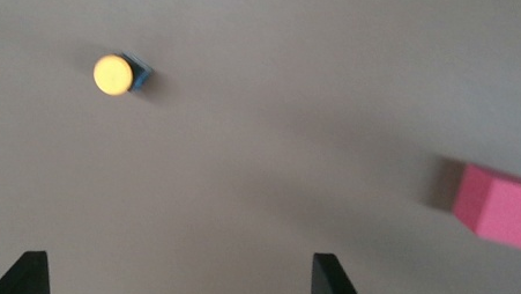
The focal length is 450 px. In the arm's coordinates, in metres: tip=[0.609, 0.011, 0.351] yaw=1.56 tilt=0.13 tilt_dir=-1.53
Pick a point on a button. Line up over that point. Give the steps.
Button: pixel (118, 74)
Spot straight below the gripper: (240, 134)
Offset right in the image ≈ -0.113 m
Offset up in the image ≈ 0.071 m
Image right, in the arm's axes = (cos(yaw), sin(yaw)) = (cos(1.56), sin(1.56)) = (0.011, 1.000)
Image up, in the arm's axes = (-sin(yaw), cos(yaw)) = (-1.000, 0.011)
Move = offset right × image right + offset up × image up = -0.113 × (0.011, 1.000) + 0.071 × (-1.000, 0.011) = (-0.072, -0.112) m
Target = tip + move = (0.609, 0.011) + (-0.072, -0.112) = (0.537, -0.101) m
Distance to move = √((-0.072)² + (-0.112)²) = 0.133 m
Already lined up (within 0.02 m)? 0.133 ≥ 0.02, so no
